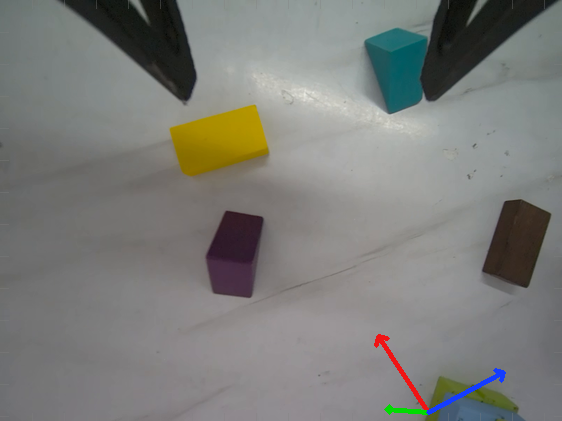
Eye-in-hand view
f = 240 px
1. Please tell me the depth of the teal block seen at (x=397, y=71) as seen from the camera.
The teal block seen at (x=397, y=71) sits about 16.4 cm away.
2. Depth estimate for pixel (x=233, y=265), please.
About 15.4 cm from the camera.
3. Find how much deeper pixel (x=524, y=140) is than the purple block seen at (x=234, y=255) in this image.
Pixel (x=524, y=140) sits 2.6 cm further back.
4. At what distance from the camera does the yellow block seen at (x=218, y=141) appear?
17.0 cm, roughly.
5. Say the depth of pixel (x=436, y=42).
8.2 cm from the camera.
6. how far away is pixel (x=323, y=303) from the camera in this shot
Roughly 17.8 cm.
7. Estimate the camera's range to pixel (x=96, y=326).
Roughly 18.2 cm from the viewpoint.
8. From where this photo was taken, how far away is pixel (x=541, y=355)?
The depth is 17.1 cm.
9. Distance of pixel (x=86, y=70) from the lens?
19.0 cm, roughly.
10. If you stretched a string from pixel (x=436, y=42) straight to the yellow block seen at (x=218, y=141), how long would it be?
Looks like 13.3 cm.
